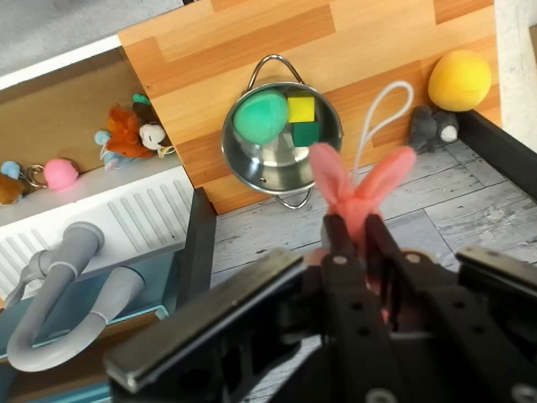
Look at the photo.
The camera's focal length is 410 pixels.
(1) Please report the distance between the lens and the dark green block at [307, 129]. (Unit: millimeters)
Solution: It's roughly 474 mm from the lens.
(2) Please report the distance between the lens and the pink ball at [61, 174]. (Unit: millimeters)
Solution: It's roughly 559 mm from the lens.
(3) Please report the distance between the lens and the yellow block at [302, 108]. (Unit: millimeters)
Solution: It's roughly 459 mm from the lens.
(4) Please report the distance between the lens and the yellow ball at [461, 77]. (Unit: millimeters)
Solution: It's roughly 460 mm from the lens.
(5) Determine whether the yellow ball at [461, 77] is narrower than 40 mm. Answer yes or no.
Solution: no
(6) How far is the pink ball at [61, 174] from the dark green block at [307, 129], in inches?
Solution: About 13.6 in.
